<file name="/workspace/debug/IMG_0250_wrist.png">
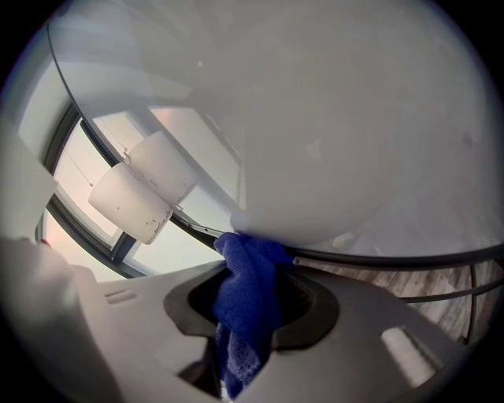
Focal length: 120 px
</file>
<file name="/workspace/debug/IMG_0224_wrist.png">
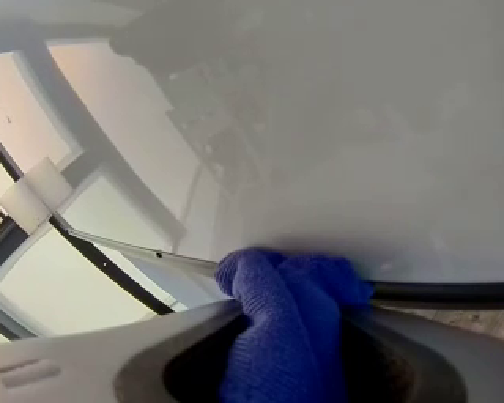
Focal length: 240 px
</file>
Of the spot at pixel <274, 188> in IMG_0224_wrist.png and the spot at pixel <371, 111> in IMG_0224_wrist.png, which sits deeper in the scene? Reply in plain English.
Of the spot at pixel <274, 188> in IMG_0224_wrist.png and the spot at pixel <371, 111> in IMG_0224_wrist.png, the more remote from the camera is the spot at pixel <274, 188> in IMG_0224_wrist.png.
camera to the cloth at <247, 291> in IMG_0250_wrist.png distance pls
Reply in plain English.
In camera coordinates, the cloth at <247, 291> in IMG_0250_wrist.png has a depth of 6.7 cm.
